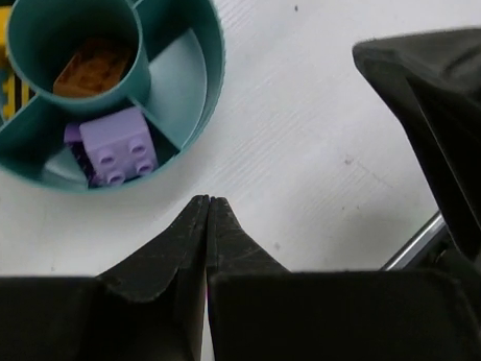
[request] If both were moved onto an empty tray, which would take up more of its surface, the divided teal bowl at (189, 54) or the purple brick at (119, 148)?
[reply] the divided teal bowl
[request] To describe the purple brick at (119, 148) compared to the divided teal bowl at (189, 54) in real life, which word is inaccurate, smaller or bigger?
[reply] bigger
